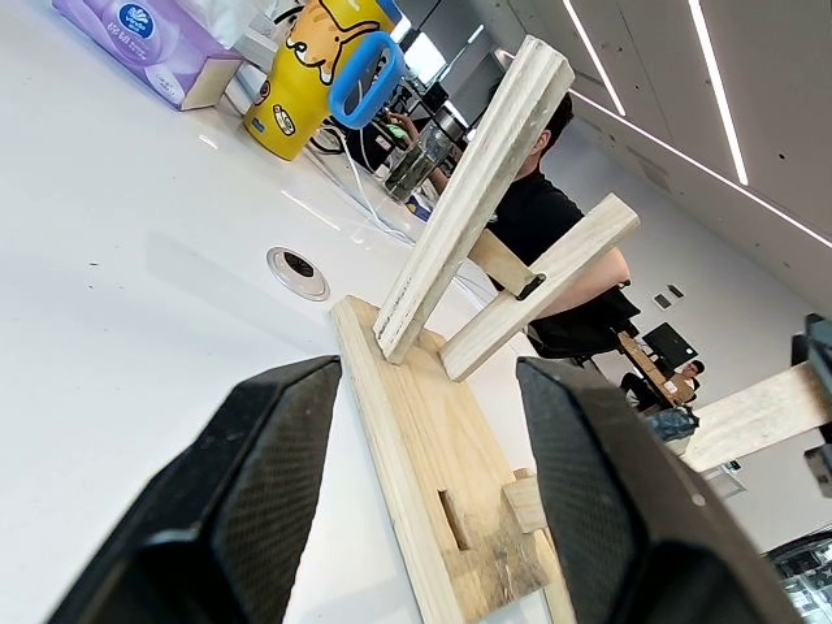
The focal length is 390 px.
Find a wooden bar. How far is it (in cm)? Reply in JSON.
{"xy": [538, 78], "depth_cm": 21.4}
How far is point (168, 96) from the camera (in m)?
0.36
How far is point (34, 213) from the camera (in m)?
0.19
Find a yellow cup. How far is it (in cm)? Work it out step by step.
Pixel: (336, 38)
Edge pixels: (282, 45), (381, 106)
Size in the image = sqrt((381 - 282)^2 + (106 - 45)^2) = 116 px
Actual size: about 11.9 cm
Distance = focal length * actual size / size in the image = 390 * 11.9 / 116 = 40.0 cm
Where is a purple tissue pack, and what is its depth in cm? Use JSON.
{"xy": [151, 35], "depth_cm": 33.3}
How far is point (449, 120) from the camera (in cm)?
71.0
